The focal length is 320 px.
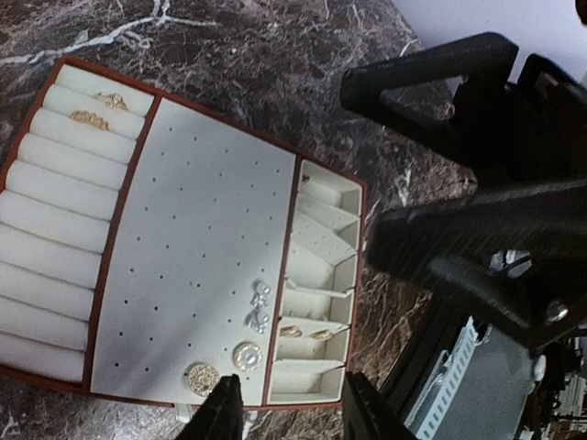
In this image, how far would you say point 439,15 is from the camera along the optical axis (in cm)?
41.4

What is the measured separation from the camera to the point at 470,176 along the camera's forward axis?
1.312 feet

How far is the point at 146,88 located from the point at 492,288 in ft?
0.56

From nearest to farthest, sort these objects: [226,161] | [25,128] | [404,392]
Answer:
[25,128], [226,161], [404,392]

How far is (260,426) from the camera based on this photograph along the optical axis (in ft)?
0.55

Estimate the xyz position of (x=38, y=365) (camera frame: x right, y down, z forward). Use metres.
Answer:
(-0.106, 0.062, 0.096)

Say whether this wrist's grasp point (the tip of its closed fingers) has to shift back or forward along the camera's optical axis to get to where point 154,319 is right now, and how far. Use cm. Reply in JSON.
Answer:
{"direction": "forward", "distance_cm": 3.6}

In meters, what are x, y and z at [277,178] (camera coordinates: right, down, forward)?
(-0.005, -0.025, 0.180)

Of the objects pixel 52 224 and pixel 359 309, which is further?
pixel 359 309

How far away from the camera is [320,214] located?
0.667ft

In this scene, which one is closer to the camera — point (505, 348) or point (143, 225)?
point (143, 225)

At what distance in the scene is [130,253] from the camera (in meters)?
0.13

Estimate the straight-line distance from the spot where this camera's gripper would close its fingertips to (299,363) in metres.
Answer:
0.08

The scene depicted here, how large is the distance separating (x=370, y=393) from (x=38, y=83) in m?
0.21

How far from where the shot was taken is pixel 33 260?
104 mm

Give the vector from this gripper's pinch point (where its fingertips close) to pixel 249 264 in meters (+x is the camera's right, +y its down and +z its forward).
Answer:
(-0.021, -0.032, 0.068)

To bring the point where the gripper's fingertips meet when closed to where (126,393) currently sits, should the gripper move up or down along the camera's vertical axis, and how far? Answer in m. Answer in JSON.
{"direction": "down", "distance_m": 0.022}

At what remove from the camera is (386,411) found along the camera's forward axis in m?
0.07

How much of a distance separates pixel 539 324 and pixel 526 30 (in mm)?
526

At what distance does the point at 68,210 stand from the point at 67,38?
11.7cm

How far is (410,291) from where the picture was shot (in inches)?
10.58

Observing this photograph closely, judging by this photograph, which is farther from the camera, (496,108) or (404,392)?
(404,392)

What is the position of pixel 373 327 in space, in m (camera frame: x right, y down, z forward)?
(0.070, 0.084, 0.235)

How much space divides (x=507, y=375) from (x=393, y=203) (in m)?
0.42

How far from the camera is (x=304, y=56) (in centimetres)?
24.8

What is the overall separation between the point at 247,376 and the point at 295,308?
0.05 meters

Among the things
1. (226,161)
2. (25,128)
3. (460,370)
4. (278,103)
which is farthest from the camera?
(460,370)
